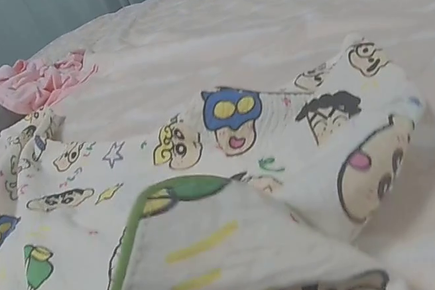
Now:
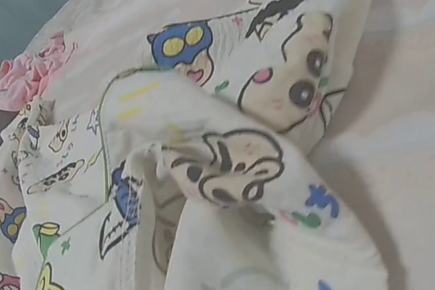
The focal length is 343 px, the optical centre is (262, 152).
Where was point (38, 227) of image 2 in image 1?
[30, 248]
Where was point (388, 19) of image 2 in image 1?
[431, 138]
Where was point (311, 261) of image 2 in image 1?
out of view
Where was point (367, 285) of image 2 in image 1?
out of view
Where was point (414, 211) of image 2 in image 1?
out of view
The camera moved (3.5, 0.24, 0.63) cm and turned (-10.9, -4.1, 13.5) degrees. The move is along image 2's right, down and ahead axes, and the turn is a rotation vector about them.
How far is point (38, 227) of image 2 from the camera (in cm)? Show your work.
Same point in image 1: (30, 248)
Lens distortion: too large to triangulate
Estimated depth ≈ 20.8 cm
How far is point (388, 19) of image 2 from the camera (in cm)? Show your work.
Same point in image 1: (431, 138)
Lens distortion: too large to triangulate
Estimated depth ≈ 16.0 cm
